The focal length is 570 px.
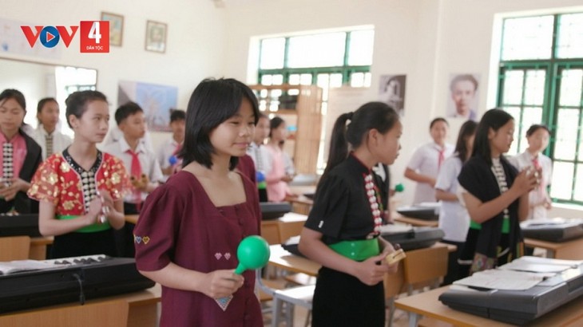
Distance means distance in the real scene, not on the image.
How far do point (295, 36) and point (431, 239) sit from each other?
253 inches

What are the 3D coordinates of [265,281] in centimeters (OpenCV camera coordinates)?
(-15, 70, 334)

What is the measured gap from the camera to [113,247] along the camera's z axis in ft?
7.92

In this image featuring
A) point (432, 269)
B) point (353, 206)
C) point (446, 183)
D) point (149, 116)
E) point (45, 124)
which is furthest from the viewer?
point (149, 116)

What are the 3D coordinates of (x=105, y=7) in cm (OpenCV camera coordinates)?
(-271, -228, 827)

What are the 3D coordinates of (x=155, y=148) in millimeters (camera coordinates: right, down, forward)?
(-2155, -234, 8953)

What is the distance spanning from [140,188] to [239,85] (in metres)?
2.62

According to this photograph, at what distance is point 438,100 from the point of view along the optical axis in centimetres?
698

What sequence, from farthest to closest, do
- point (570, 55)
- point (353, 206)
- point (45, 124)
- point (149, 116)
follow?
point (149, 116)
point (570, 55)
point (45, 124)
point (353, 206)

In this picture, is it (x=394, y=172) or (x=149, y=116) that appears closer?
(x=394, y=172)

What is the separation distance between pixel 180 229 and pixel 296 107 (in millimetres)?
7229

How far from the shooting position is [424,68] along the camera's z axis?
703 centimetres

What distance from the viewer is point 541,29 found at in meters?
6.38

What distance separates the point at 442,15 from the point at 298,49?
2.74m

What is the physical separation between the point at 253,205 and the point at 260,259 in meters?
0.38

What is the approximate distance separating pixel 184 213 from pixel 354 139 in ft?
2.88

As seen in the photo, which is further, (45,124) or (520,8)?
(520,8)

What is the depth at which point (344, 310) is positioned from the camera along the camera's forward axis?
198 cm

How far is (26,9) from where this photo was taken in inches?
292

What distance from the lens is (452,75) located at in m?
6.81

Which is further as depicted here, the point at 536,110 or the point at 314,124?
the point at 314,124

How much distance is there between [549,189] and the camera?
6.42 m

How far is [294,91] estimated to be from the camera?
8.80 meters
